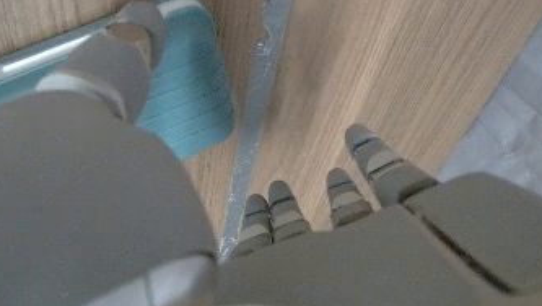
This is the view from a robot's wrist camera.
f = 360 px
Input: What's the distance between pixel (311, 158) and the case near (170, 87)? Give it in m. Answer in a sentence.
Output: As the crow flies, pixel (311, 158) to the case near (170, 87) is 0.19 metres.
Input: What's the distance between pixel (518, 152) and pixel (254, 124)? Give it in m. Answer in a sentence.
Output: As the crow flies, pixel (518, 152) to pixel (254, 124) is 0.27 metres.
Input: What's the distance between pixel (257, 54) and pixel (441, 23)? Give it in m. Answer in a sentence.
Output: As the crow flies, pixel (257, 54) to pixel (441, 23) is 0.15 metres.
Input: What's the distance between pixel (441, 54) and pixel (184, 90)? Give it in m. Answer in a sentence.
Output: As the crow flies, pixel (441, 54) to pixel (184, 90) is 0.24 metres.
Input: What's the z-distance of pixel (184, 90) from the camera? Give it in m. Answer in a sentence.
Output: Pixel (184, 90) has a depth from the camera of 0.17 metres.
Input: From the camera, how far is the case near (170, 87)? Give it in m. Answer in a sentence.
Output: The case near (170, 87) has a depth from the camera of 0.17 metres.
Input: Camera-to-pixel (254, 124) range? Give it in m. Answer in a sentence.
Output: The z-distance from the camera to pixel (254, 124) is 0.28 metres.
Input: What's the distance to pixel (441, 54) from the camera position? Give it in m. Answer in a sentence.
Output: The photo places pixel (441, 54) at a depth of 0.31 metres.
